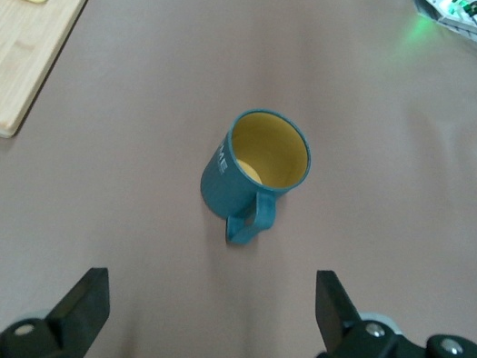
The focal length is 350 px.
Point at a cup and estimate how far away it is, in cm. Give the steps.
Position in the image: (262, 160)
Edge pixels: (222, 217), (289, 120)
Size in pixels = √((289 - 222)² + (217 - 120)²) = 118 px
Actual size ≈ 11.5 cm
Depth = focal length × actual size / size in pixels = 350 × 11.5 / 118 = 34.1 cm
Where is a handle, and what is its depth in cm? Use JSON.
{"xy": [242, 228], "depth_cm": 32.9}
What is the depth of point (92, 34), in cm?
41.4
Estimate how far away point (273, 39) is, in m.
0.540
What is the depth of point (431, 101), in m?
0.625
